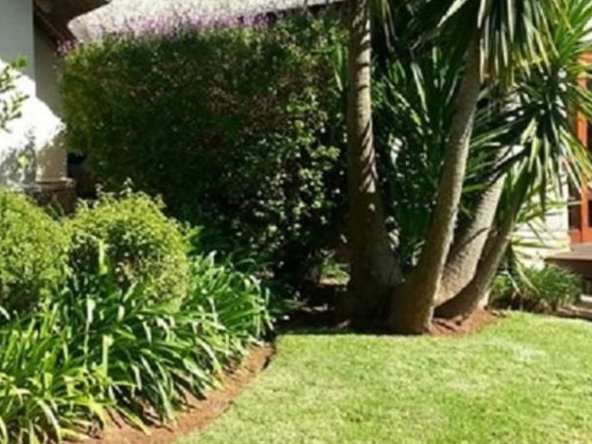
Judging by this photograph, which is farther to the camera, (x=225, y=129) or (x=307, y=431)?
(x=225, y=129)

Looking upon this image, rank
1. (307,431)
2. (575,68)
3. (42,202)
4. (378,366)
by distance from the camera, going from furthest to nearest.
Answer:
(42,202)
(575,68)
(378,366)
(307,431)

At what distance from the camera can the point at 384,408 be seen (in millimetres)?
6167

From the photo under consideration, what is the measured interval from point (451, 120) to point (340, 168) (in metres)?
1.18

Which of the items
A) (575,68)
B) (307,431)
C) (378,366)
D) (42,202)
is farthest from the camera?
(42,202)

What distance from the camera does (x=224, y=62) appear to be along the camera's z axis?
8624mm

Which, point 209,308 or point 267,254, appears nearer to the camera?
point 209,308

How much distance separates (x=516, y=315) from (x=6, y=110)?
5.70 metres

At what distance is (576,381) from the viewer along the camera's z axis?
22.6 ft

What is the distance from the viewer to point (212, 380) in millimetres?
6587

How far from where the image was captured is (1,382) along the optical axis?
520 cm

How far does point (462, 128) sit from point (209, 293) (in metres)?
2.24

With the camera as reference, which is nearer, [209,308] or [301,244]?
[209,308]

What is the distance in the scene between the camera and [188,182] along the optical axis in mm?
8797

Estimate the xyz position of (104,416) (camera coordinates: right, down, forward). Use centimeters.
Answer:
(-105, 106, 556)

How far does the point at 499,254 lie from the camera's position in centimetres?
845

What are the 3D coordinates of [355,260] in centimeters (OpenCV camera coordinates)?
(50, 32, 862)

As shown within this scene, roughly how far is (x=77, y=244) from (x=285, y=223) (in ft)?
8.63

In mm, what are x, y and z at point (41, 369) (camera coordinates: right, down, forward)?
(-1362, 785, 5427)

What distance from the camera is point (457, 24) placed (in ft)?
24.1

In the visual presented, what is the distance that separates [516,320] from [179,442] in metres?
4.36

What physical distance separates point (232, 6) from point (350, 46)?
5094 mm

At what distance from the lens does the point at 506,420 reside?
19.7 ft
